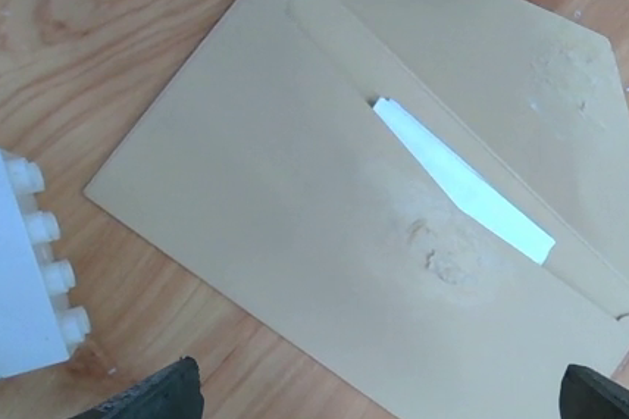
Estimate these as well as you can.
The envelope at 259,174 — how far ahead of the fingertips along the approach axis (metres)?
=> about 0.101 metres
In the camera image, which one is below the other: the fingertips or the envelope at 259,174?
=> the fingertips
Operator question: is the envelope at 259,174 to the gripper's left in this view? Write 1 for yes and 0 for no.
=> 1
